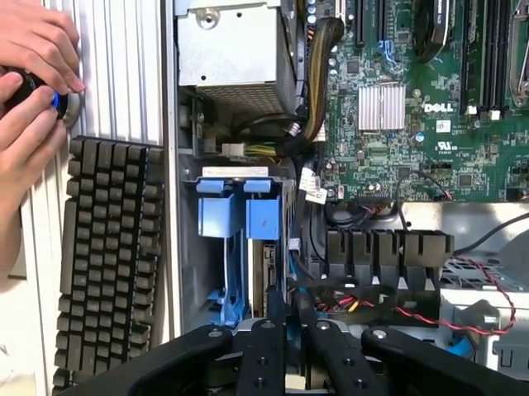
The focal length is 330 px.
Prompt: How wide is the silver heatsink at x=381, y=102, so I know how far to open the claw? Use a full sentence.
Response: Edge to edge, the silver heatsink at x=381, y=102 spans 0.044 metres.

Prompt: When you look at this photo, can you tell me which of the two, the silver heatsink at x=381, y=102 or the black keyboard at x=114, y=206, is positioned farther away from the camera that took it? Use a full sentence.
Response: For the silver heatsink at x=381, y=102 versus the black keyboard at x=114, y=206, the deeper object is the black keyboard.

